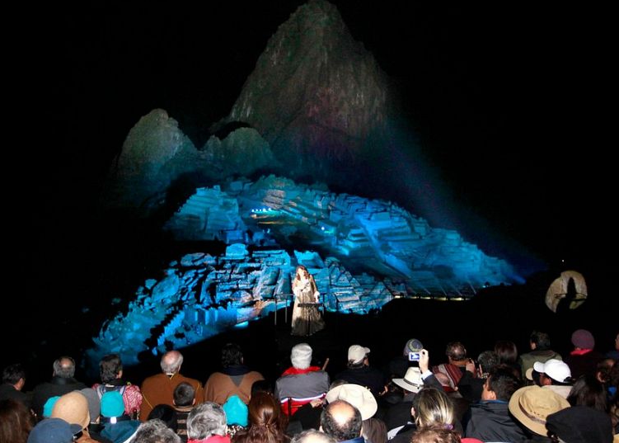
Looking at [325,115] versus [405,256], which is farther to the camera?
[325,115]

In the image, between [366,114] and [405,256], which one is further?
[366,114]

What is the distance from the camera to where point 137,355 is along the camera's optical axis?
9613 mm

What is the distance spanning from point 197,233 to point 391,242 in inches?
171

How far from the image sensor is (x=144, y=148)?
13182 millimetres

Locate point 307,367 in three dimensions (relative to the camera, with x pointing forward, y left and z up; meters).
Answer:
(4.13, 0.02, -1.09)

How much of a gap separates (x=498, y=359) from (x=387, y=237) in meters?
8.23

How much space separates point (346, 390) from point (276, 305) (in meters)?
6.31

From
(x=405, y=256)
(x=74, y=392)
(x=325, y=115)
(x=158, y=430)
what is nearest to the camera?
(x=158, y=430)

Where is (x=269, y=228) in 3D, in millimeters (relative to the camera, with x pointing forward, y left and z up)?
(12239, 877, -163)

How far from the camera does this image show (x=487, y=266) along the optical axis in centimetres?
1256

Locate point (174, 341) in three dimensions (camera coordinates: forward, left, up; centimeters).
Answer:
(974, 238, -210)

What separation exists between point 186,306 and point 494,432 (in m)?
7.80

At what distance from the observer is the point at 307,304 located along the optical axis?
27.8 ft

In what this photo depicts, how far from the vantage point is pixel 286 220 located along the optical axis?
12.5 meters

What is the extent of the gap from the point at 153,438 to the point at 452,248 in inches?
441

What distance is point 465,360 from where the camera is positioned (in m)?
4.63

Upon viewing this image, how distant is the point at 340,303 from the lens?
414 inches

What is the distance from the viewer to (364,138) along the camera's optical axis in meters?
15.0

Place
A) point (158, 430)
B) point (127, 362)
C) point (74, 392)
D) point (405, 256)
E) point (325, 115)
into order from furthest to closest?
point (325, 115)
point (405, 256)
point (127, 362)
point (74, 392)
point (158, 430)

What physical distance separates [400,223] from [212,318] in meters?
5.22

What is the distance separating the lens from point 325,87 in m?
14.4
